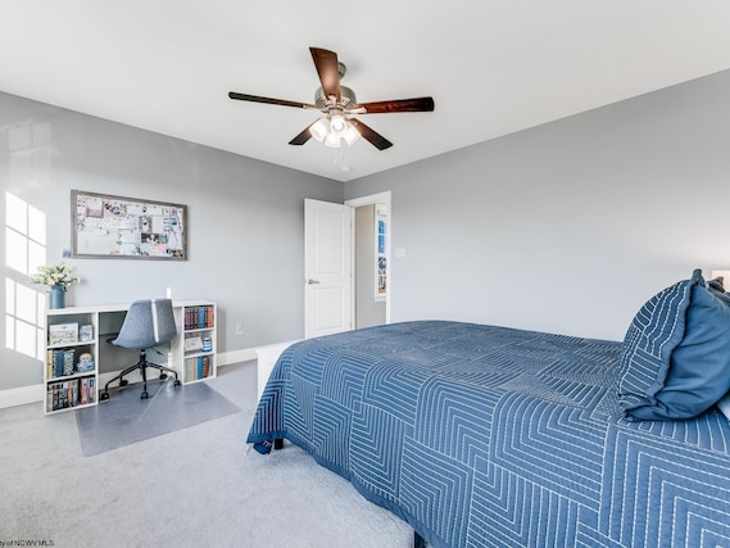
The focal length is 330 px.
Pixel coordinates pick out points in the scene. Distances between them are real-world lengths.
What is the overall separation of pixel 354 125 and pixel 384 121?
2.54 feet

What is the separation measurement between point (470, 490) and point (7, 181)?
12.5 feet

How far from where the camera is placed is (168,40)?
2031 millimetres

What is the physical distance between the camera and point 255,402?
9.16 feet

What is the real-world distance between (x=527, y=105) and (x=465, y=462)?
8.86 ft

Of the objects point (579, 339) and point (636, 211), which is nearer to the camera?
point (579, 339)

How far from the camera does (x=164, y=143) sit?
11.4 ft

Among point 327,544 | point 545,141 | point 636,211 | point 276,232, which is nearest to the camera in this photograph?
point 327,544

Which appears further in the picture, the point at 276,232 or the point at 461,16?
the point at 276,232

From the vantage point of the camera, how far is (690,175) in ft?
7.29

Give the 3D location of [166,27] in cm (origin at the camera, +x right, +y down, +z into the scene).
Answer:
(-110, -138, 193)

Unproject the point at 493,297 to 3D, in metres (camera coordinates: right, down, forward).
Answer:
(1.30, 0.23, 3.30)

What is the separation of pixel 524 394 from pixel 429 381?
0.35m

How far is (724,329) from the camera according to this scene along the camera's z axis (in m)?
0.83

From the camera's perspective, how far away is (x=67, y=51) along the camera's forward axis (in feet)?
7.15

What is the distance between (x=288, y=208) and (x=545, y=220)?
3.01 metres

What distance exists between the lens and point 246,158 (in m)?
4.02

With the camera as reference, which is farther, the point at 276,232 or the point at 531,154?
the point at 276,232

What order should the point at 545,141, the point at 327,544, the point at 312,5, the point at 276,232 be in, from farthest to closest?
the point at 276,232, the point at 545,141, the point at 312,5, the point at 327,544

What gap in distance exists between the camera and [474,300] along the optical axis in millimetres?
3460

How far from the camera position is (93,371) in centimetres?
282

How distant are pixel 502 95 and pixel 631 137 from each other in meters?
1.05

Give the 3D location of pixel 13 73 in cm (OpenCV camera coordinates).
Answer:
(-243, -139, 245)
